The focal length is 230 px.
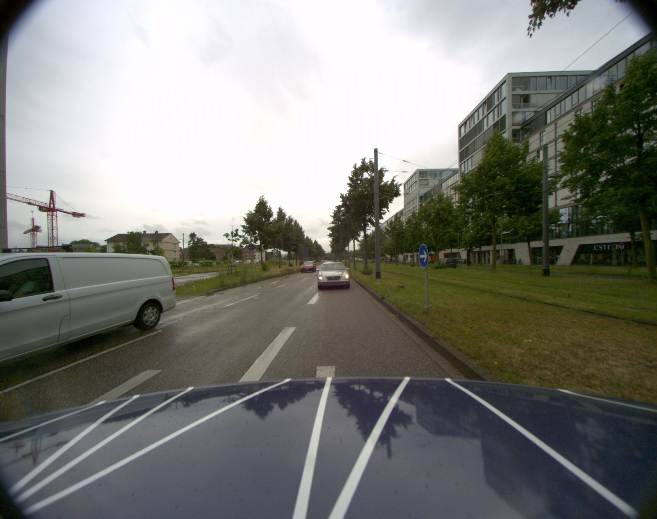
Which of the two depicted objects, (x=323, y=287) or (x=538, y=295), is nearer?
(x=538, y=295)

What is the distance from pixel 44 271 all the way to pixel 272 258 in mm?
74413

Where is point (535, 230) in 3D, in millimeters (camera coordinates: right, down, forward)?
(24539, -3749, 27525)

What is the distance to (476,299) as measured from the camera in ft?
27.0

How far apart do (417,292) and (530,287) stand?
19.5 ft

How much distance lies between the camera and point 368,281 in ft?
48.9

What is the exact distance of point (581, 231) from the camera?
3631 centimetres

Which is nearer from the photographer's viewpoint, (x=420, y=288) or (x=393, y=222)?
(x=420, y=288)

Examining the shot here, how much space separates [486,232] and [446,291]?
34086 millimetres

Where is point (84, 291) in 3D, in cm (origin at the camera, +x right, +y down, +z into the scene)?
(-459, 55, 432)

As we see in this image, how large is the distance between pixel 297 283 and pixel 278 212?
26439 millimetres

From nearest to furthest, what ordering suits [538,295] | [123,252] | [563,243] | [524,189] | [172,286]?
[172,286] → [538,295] → [524,189] → [563,243] → [123,252]

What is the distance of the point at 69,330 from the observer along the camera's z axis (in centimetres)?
400

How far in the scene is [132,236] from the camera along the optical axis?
69.5 metres

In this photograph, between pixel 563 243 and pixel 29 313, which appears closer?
pixel 29 313

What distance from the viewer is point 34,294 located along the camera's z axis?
381 centimetres

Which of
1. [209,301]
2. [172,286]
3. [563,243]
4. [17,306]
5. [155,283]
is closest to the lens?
[17,306]

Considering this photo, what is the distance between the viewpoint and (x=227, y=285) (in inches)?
580

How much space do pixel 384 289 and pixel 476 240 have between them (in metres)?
35.2

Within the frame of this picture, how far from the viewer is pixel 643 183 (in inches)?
420

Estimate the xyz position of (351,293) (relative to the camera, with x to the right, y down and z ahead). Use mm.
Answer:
(1035, 1526, 11183)

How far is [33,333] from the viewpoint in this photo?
11.6ft

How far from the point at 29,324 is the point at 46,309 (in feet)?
0.91
